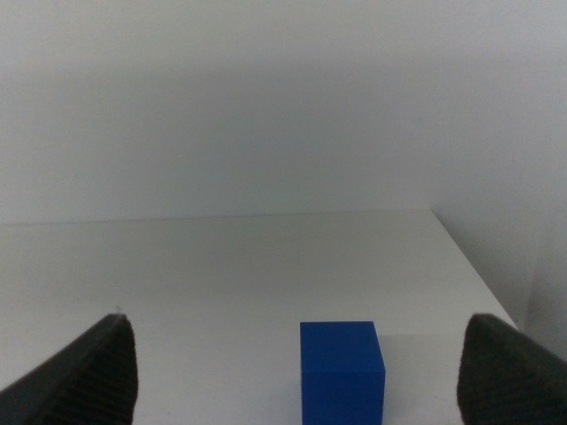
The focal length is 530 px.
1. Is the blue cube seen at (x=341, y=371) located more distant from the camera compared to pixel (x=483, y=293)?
no
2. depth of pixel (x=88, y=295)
50.1 centimetres
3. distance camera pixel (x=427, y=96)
61.6 centimetres
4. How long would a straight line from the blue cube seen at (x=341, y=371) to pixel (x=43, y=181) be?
47.3 centimetres
